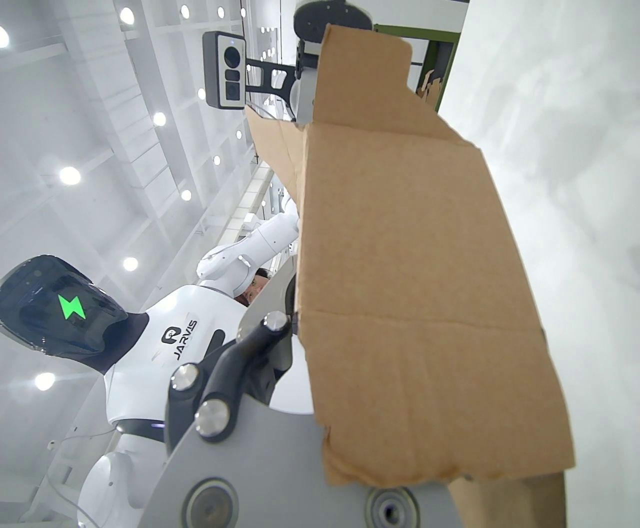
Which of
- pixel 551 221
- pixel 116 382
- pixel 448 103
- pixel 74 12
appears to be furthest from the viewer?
pixel 74 12

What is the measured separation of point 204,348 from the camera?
0.42m

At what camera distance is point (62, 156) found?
3.23 m

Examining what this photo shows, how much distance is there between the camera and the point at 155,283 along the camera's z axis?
4.77 m

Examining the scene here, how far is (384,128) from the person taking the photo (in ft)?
0.29

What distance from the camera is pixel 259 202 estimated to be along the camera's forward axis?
277.54 inches

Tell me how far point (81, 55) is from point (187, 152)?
7.861 feet

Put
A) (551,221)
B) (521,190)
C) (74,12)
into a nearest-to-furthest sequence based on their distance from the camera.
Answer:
1. (551,221)
2. (521,190)
3. (74,12)

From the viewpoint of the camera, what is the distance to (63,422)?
3221mm

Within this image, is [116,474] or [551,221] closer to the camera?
[551,221]

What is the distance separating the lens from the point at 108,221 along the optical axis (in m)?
4.04

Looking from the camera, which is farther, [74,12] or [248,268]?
[74,12]

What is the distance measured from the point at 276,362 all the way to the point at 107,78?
214.13 inches

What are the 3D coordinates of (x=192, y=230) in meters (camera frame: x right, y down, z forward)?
(-2.922, -0.496, 5.792)

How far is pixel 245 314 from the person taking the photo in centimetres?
9.4

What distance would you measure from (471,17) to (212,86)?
0.51 m

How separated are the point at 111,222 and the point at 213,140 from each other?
324.0 centimetres

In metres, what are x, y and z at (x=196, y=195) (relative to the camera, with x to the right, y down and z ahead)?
(-2.818, -1.351, 5.776)

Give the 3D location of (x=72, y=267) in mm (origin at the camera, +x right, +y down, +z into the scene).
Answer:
(-471, 35, 442)

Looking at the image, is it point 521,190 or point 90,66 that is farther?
point 90,66

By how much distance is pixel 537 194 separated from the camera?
0.27 m

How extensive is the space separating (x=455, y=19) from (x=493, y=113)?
4.330 ft

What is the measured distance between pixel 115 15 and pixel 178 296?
215.95 inches
